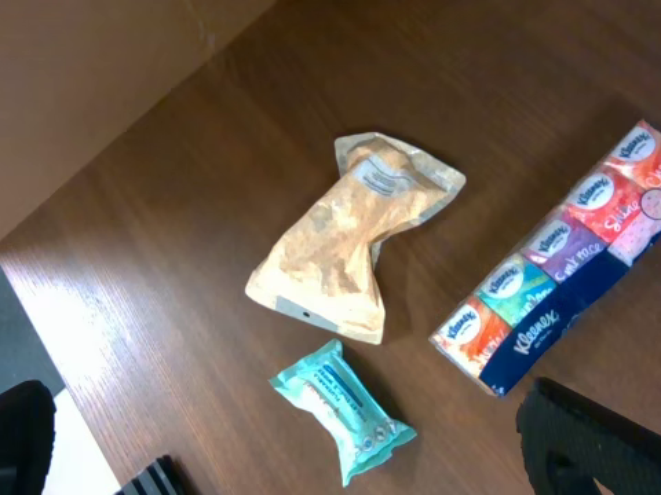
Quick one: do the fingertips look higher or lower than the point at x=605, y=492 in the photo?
Higher
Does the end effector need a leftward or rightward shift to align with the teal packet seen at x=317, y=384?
Right
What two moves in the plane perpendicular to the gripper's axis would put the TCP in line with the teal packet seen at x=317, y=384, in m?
Right: 0.012 m and down: 0.219 m
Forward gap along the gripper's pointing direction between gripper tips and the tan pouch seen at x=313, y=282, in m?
Roughly 0.316 m
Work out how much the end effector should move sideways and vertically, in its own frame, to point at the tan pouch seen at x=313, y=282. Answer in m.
Right: 0.009 m and down: 0.155 m
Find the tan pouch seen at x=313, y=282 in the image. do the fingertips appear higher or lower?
Lower
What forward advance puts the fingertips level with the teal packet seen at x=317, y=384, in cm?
Roughly 24.1 cm
